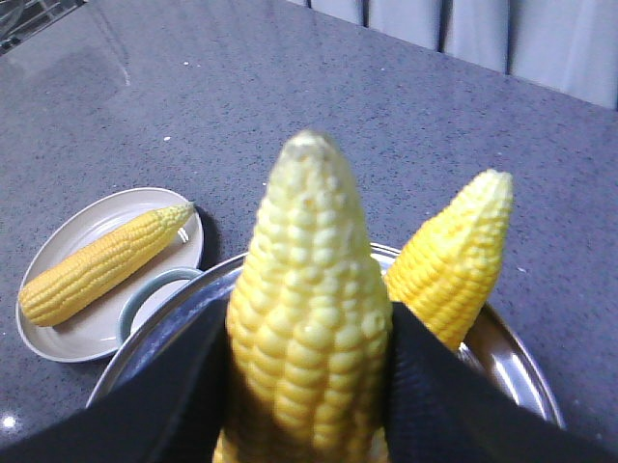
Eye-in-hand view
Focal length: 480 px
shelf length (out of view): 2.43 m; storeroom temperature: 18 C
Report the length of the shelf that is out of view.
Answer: 2.43 m
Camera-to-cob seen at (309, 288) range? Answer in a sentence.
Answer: From the lens, the cob seen at (309, 288) is about 8.8cm away.
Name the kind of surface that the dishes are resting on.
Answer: a dark grey, fabric-like surface
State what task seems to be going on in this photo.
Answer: Corn is being picked up from or placed into a round container.
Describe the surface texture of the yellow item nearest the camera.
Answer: bumpy, with rows of kernels
